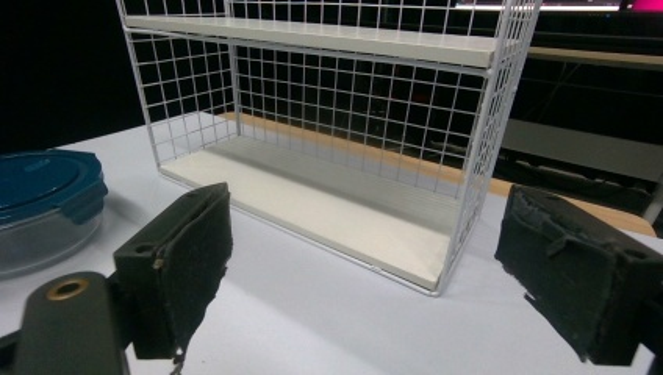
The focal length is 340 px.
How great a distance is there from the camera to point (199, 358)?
236mm

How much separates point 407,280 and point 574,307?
245mm

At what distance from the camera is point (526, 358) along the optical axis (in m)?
0.246

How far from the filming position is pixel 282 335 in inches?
10.09

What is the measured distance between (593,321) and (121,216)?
0.431 m

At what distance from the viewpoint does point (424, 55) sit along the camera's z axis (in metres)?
0.218

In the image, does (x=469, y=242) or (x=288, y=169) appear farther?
(x=288, y=169)

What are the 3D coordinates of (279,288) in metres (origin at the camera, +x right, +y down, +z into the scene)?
(-0.045, 0.089, 0.297)

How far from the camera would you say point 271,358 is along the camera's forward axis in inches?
9.40

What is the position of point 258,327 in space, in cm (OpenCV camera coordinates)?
(-5.5, 10.8, 26.1)

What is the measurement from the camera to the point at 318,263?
0.327 meters

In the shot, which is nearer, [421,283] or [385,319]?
[385,319]

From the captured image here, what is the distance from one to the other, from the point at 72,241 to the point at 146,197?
0.116m

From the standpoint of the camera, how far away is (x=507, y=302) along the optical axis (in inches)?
11.52

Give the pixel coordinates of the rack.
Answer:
[329,117]

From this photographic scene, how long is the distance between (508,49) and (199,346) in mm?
304

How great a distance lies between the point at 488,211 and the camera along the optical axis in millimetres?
418

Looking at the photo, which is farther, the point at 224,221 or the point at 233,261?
the point at 233,261

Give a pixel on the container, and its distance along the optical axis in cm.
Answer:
[43,203], 27.9 cm
